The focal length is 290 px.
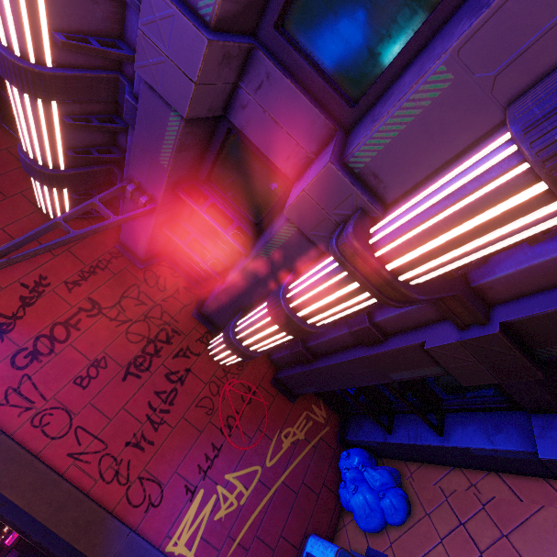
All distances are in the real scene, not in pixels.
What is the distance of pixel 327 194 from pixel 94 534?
5.98 m

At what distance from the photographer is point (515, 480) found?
470 cm

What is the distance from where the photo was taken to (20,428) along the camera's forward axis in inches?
183

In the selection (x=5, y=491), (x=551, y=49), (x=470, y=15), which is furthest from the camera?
(x=5, y=491)

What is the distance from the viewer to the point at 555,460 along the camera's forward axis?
3883mm

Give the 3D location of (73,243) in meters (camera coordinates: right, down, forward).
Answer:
(-4.27, -0.73, 6.05)

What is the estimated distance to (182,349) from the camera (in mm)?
6324

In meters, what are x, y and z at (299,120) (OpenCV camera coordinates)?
(0.23, -1.74, 3.20)

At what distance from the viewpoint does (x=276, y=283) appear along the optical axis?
4.59 meters

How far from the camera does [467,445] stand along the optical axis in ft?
16.2

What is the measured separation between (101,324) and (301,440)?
5042 millimetres

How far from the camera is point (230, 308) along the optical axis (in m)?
5.88

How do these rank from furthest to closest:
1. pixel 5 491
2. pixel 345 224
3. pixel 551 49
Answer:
pixel 5 491
pixel 345 224
pixel 551 49

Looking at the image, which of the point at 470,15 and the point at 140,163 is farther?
the point at 140,163

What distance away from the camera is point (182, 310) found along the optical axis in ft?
21.8

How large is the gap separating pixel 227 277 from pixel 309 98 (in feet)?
11.3

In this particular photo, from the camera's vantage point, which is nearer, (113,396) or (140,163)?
(140,163)

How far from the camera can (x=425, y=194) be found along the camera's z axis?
233 cm

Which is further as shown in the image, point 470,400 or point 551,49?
point 470,400

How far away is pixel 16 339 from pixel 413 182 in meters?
6.50

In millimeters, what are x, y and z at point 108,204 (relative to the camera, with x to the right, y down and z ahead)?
(-3786, -1662, 6454)

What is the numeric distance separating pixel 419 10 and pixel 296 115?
51.8 inches

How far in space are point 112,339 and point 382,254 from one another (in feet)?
17.7
